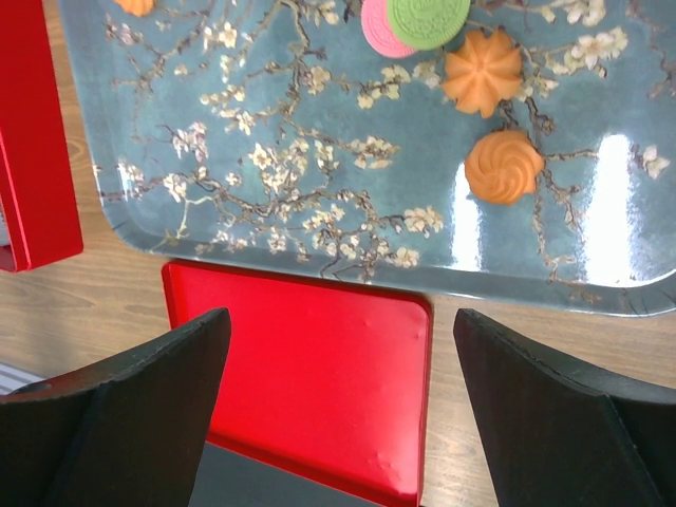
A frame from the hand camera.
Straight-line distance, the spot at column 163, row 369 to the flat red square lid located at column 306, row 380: 10.9 inches.
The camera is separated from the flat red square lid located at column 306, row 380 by 14.2 inches.
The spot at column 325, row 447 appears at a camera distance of 14.9 inches.
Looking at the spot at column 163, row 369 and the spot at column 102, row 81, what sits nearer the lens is the spot at column 163, row 369.
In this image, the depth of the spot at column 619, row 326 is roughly 9.7 inches.
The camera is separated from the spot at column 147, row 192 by 14.3 inches.
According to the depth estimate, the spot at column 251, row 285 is 13.8 inches from the camera.
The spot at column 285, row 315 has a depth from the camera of 13.7 inches.
